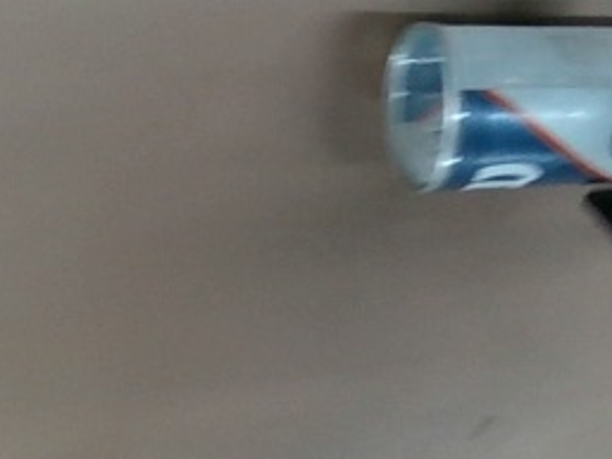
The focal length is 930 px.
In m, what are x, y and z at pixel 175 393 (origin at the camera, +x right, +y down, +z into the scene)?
(-0.073, 0.091, 0.514)

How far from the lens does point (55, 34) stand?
401 mm

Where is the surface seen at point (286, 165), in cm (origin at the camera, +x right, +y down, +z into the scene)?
(-1.0, -3.2, 45.9)

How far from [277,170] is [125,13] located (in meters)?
0.11

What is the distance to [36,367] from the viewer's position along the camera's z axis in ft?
1.59

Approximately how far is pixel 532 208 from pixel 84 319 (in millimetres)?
247

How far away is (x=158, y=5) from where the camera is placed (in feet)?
1.33

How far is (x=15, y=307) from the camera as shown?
464 mm

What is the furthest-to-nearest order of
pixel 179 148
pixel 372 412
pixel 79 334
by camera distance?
1. pixel 372 412
2. pixel 79 334
3. pixel 179 148

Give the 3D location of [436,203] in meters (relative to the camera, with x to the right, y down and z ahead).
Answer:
(0.069, -0.014, 0.491)

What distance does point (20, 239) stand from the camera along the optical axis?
0.45 m

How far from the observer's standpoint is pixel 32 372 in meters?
0.49

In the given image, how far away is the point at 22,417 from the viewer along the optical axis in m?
0.50

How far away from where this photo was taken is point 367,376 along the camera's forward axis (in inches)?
21.25

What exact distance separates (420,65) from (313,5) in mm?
59

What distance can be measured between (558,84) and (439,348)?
8.21 inches

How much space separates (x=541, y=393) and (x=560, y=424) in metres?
0.03

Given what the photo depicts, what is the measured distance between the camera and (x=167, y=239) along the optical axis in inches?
18.28

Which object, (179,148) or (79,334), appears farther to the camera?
(79,334)

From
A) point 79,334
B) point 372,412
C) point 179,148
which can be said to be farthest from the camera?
point 372,412

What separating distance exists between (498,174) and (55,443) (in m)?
0.29
